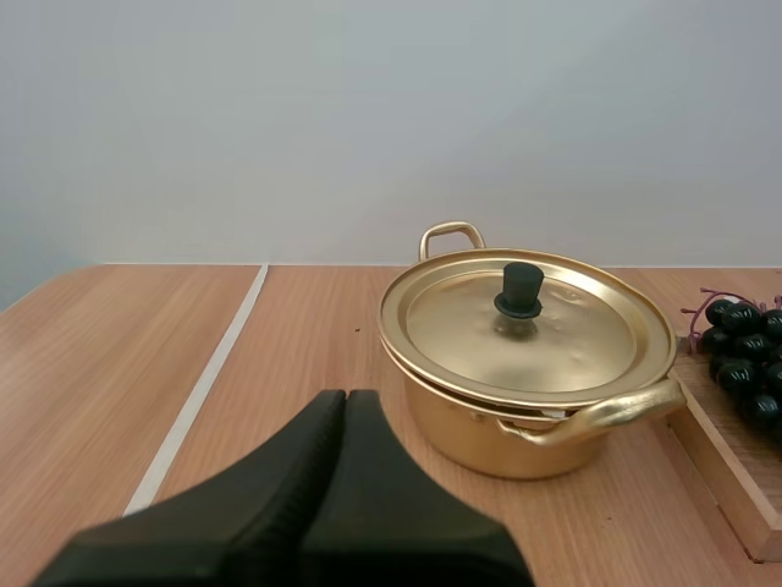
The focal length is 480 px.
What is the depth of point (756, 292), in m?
0.449
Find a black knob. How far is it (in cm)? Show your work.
Pixel: (519, 289)
Endpoints: (517, 318), (519, 262)
Size in pixels = √((519 - 517)² + (318 - 262)²) = 56 px
Physical size ≈ 3.3 cm
Depth = focal length × physical size / size in pixels = 480 × 3.3 / 56 = 28.3 cm
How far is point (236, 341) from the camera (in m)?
0.389
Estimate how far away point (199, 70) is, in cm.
40.6
